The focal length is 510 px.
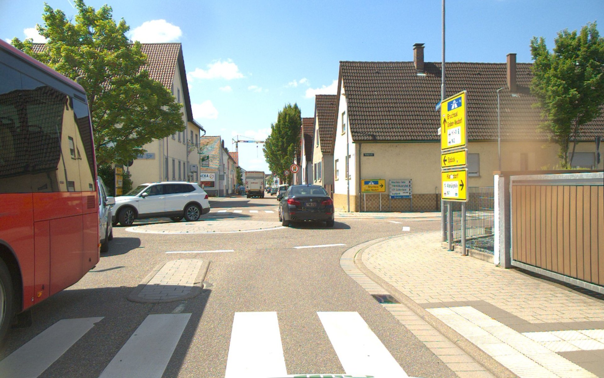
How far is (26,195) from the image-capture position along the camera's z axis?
5.22m

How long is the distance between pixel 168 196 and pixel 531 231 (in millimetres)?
15600

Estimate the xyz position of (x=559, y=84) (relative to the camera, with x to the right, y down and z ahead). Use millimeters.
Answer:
(13001, -4951, 26106)

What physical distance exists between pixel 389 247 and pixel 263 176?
56.9 metres

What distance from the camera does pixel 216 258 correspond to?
35.4 feet

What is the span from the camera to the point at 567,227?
7.48 m

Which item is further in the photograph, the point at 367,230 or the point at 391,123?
the point at 391,123

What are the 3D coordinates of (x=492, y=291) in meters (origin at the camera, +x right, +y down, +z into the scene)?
(2.62, 1.42, 7.17)

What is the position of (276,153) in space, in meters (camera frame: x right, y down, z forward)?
(-3.48, -3.49, 57.46)

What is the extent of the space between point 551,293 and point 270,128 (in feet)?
166

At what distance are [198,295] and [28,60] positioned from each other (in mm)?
3489

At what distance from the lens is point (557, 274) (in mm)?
7730

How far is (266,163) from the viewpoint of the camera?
6781 centimetres

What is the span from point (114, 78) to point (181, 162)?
22.9m

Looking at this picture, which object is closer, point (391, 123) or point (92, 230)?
point (92, 230)

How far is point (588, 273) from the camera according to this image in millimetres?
7011

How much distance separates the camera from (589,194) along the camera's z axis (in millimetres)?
6957

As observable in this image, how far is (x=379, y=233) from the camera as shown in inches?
621

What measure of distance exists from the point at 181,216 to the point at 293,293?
14798mm

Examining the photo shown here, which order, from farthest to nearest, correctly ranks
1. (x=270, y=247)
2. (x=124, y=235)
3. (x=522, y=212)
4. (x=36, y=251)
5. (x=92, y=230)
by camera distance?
(x=124, y=235) → (x=270, y=247) → (x=522, y=212) → (x=92, y=230) → (x=36, y=251)

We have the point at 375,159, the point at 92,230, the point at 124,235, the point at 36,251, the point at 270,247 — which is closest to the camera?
the point at 36,251

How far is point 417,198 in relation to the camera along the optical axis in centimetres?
2874

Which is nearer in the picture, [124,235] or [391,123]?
[124,235]
